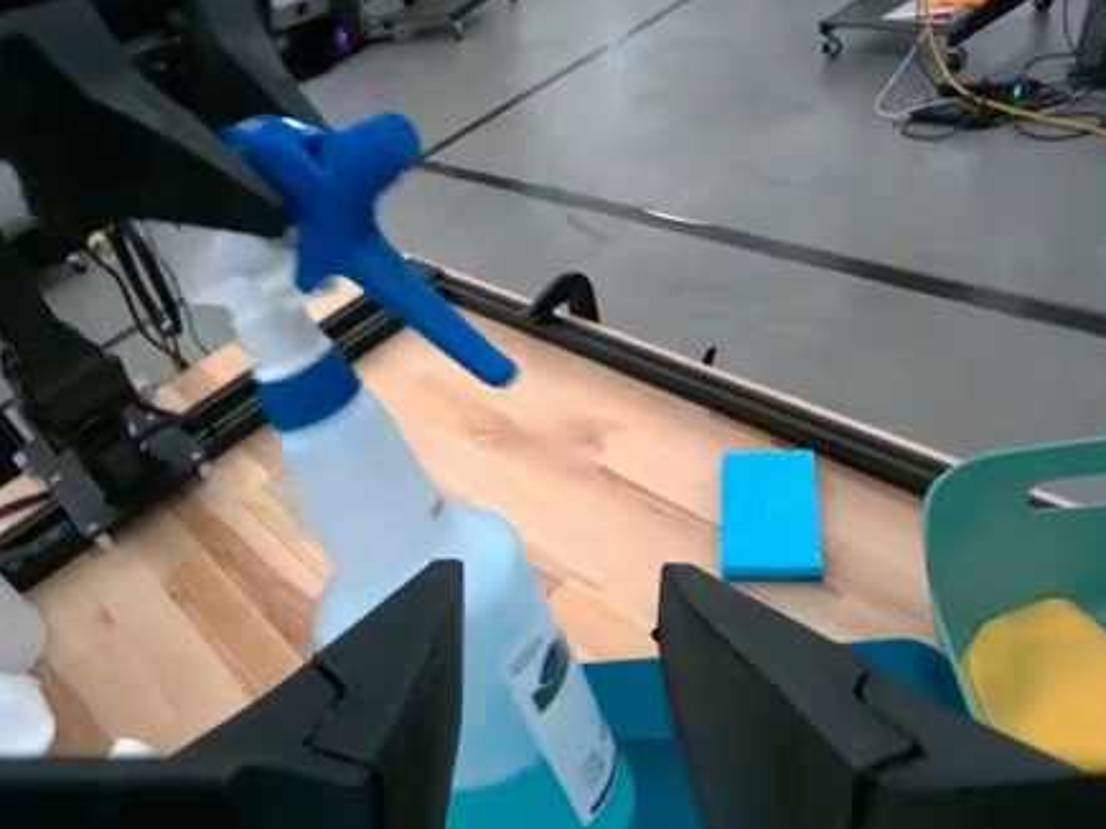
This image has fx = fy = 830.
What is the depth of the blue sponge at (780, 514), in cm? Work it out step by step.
Actual size ≈ 6.0 cm
Edges: (723, 514), (817, 514)
Size in the image = 817 - 723 = 94 px
Depth = focal length · actual size / size in the image = 830 · 6.0 / 94 = 53.0 cm
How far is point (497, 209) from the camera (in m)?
3.05
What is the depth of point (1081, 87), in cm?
261.6
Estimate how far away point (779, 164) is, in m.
2.77
